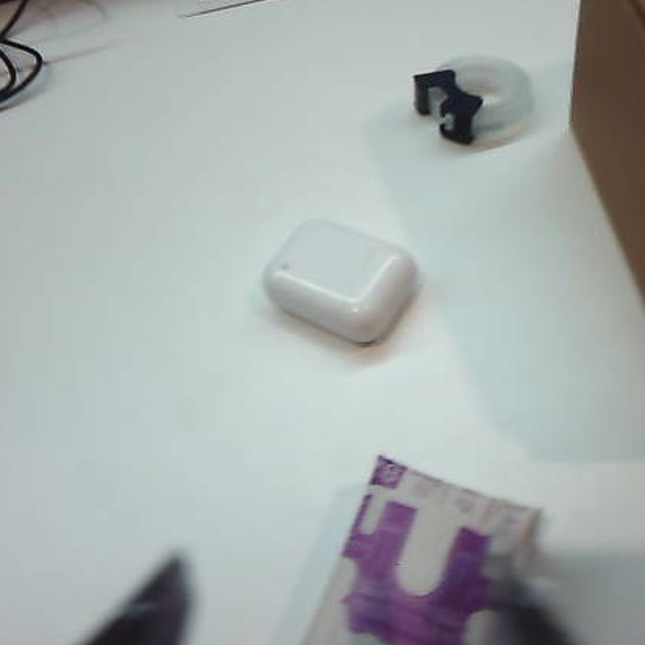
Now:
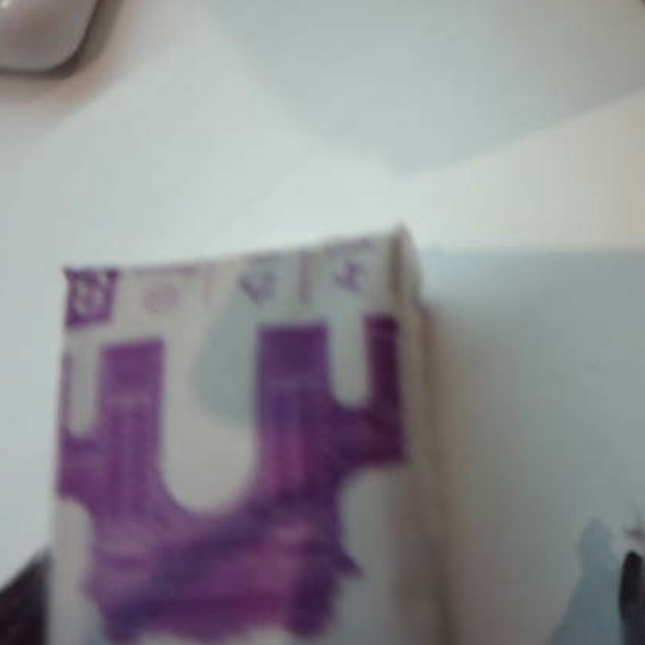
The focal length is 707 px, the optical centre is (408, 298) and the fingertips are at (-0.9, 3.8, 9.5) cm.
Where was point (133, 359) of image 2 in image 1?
[400, 511]
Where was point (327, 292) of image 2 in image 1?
[494, 519]
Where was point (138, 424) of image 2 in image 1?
[394, 542]
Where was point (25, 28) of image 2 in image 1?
[362, 325]
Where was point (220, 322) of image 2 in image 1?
[443, 516]
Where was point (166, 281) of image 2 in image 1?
[426, 483]
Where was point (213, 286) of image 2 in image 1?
[446, 496]
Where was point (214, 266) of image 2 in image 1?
[449, 487]
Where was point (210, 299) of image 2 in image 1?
[443, 501]
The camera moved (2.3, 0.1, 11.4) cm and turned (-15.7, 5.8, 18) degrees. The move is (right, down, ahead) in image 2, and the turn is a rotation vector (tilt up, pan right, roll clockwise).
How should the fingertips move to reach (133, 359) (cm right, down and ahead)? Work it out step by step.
Match in image 1: (400, 511)
Lens distortion: small
With the camera's turn undone = (400, 511) rotated by (15.7, -5.8, -18) degrees = (365, 318)
Parallax in x = 365 - 133 = 232 px
Pixels from centre = 365 - 408 = -43 px
Depth = (focal length * move right - pixels from centre * move ahead) / parallax = (707 * 2.3 - (-43) * 11.4) / 232 = (1626.1 - (-490.2)) / 232 = 2116.3 / 232 = 9.1 cm
Right of the camera = (x - centre x) * depth / focal length = (133 - 408) * 9.1 / 707 = -3.5 cm
Down from the camera = (y - centre y) * depth / focal length = (359 - 298) * 9.1 / 707 = 0.8 cm
Offset = (right, down, depth) - fingertips = (-3.5, 0.8, 9.1) - (-0.9, 3.8, 9.5) = (-2.6, -3.0, -0.4) cm
Would closing now pinch that exact spot? no
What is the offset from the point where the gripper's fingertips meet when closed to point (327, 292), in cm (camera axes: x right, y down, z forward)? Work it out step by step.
Match in image 1: (494, 519)
Lens distortion: small
With the camera's turn undone = (494, 519) rotated by (15.7, -5.8, -18) degrees = (452, 296)
Parallax in x = 452 - 327 = 125 px
Pixels from centre = 452 - 408 = 44 px
Depth = (focal length * move right - pixels from centre * move ahead) / parallax = (707 * 2.3 - 44 * 11.4) / 125 = (1626.1 - 501.6) / 125 = 1124.5 / 125 = 9.0 cm
Right of the camera = (x - centre x) * depth / focal length = (327 - 408) * 9.0 / 707 = -1.0 cm
Down from the camera = (y - centre y) * depth / focal length = (292 - 298) * 9.0 / 707 = -0.1 cm
Offset = (right, down, depth) - fingertips = (-1.0, -0.1, 9.0) - (-0.9, 3.8, 9.5) = (-0.1, -3.9, -0.5) cm
Would closing now pinch that exact spot? no
